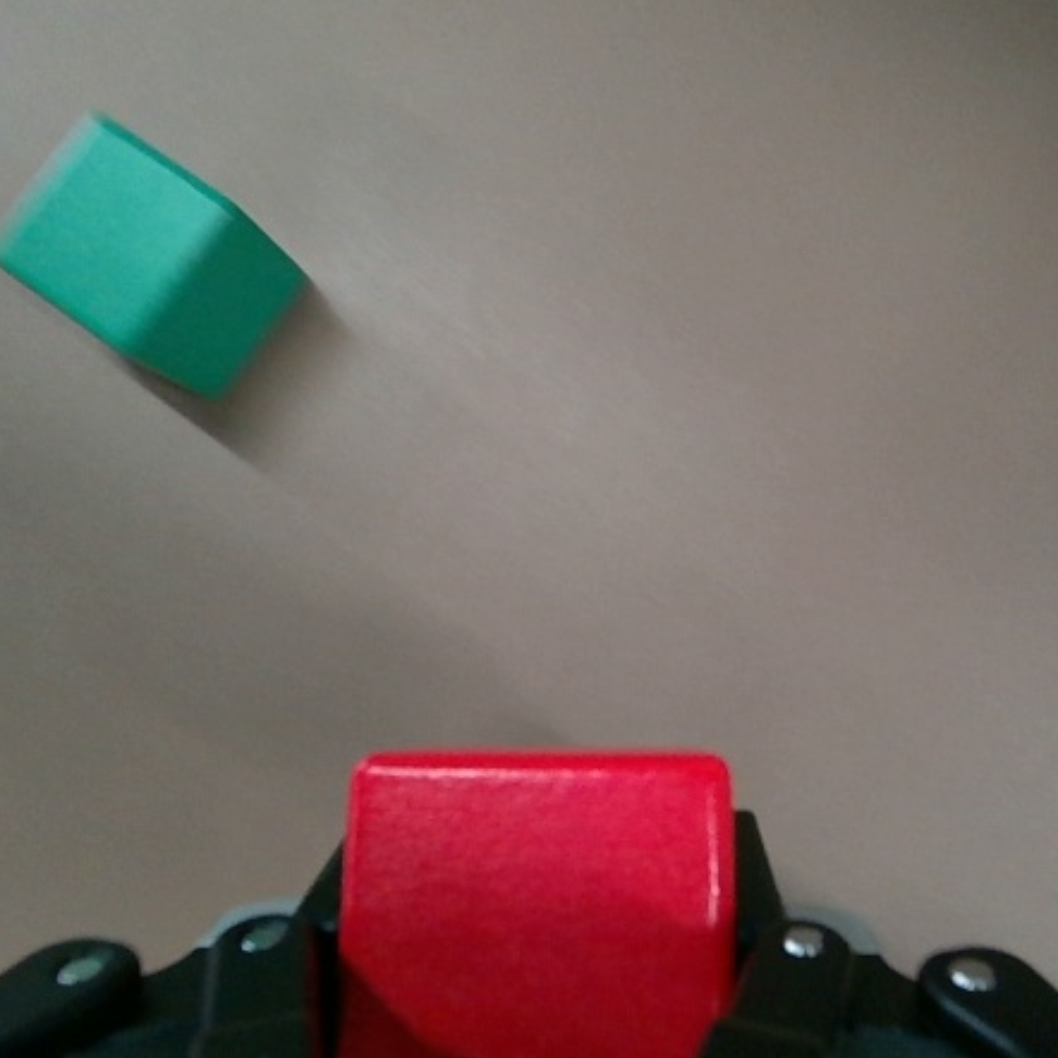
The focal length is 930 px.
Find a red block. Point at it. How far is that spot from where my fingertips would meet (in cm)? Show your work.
Where the fingertips would meet: pixel (565, 862), depth ~ 16.4 cm
Red block: pixel (537, 927), depth ~ 11.7 cm
Forward = object depth - fingertip depth = 11.7 - 16.4 = -4.7 cm
Right of the fingertips ~ 0.0 cm
Down from the fingertips ~ -0.9 cm
Distance = sqrt(forward**2 + right**2 + down**2) = sqrt((-4.7)**2 + 0.0**2 + (-0.9)**2) = 4.8 cm
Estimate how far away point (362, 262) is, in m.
0.288
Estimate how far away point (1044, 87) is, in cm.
28.3
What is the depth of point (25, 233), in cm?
24.6
